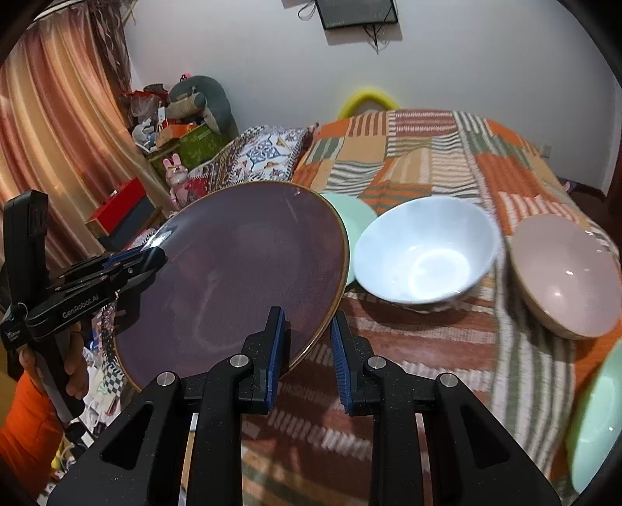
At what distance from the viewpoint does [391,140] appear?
1.822 feet

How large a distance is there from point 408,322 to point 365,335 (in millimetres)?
41

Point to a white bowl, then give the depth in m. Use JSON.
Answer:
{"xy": [424, 248], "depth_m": 0.250}

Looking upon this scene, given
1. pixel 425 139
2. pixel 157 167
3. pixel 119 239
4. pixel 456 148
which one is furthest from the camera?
pixel 157 167

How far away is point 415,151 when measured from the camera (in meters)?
0.461

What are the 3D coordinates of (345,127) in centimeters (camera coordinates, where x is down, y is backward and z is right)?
(-40.0, -65.3, 12.4)

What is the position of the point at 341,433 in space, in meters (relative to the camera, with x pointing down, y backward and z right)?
(0.137, -0.152, 0.029)

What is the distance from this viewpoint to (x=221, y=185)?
0.724 m

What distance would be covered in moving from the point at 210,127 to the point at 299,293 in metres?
1.595

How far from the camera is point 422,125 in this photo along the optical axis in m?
0.533

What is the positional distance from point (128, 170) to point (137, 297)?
5.324 feet

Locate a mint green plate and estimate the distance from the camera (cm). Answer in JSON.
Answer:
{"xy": [350, 213], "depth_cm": 32.8}

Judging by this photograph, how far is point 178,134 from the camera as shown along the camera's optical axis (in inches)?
44.68

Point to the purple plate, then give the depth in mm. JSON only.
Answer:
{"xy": [241, 280], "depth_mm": 171}

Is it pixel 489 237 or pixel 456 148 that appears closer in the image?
pixel 489 237

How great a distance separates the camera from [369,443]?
13.6cm

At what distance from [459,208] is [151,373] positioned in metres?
0.309

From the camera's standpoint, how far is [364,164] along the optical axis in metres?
0.531

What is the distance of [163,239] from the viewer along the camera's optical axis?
0.209m

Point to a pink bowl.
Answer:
[564,272]
